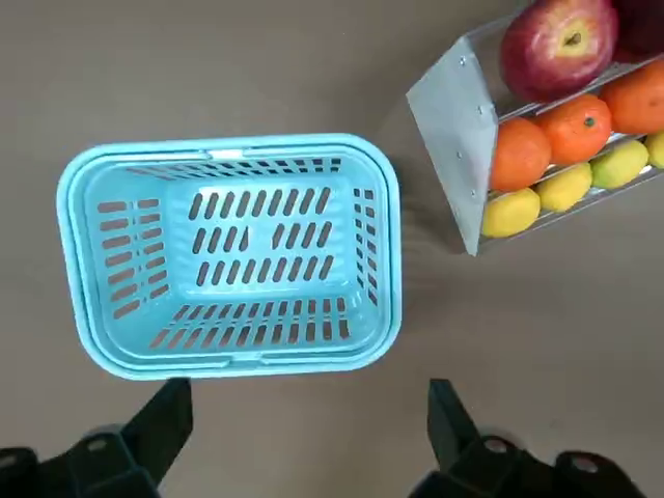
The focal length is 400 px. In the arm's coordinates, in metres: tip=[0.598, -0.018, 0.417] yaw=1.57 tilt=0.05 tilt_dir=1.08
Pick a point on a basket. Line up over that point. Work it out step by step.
Basket: pixel (228, 260)
Where the gripper would land: (320, 247)
Gap right in the picture ≈ -0.130 m
Gap up in the picture ≈ -0.019 m
Picture right, in the arm's axes = (cos(yaw), sin(yaw)) = (cos(1.57), sin(1.57)) = (0.001, 1.000)
Picture up, in the arm's axes = (-sin(yaw), cos(yaw)) = (-1.000, 0.001)
Move = gap right * picture right + gap up * picture up = -0.130 * (0.001, 1.000) + (-0.019) * (-1.000, 0.001) = (0.019, -0.130) m
New position = tip + move = (0.598, -0.018) + (0.019, -0.130) = (0.617, -0.148) m
Length of the move = sqrt(0.019^2 + (-0.130)^2) = 0.131 m
Lined up already (within 0.02 m)? 0.131 >= 0.02, so no
